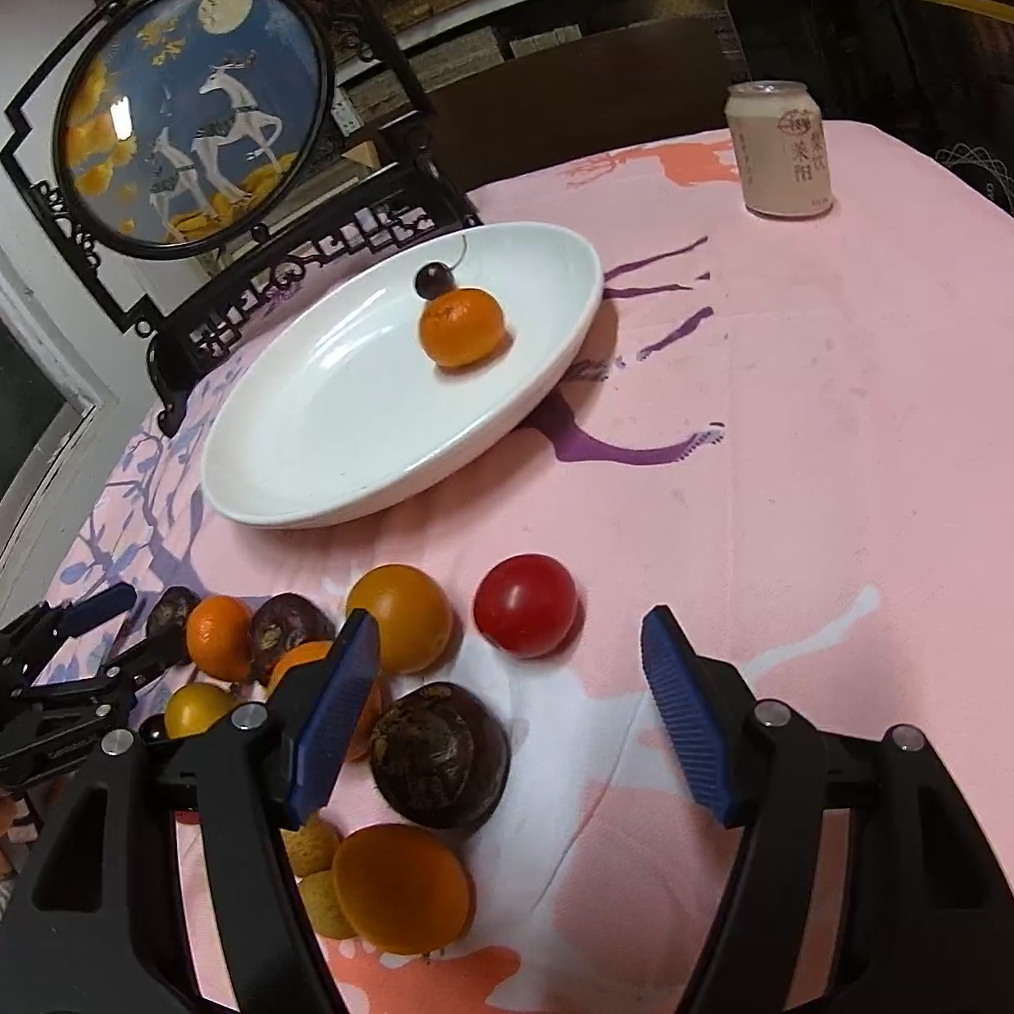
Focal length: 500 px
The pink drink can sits 0.216 metres from the camera.
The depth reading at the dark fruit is 0.117 metres.
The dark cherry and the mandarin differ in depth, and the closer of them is the mandarin.
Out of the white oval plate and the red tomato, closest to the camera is the red tomato.
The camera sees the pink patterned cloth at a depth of 0.139 metres.
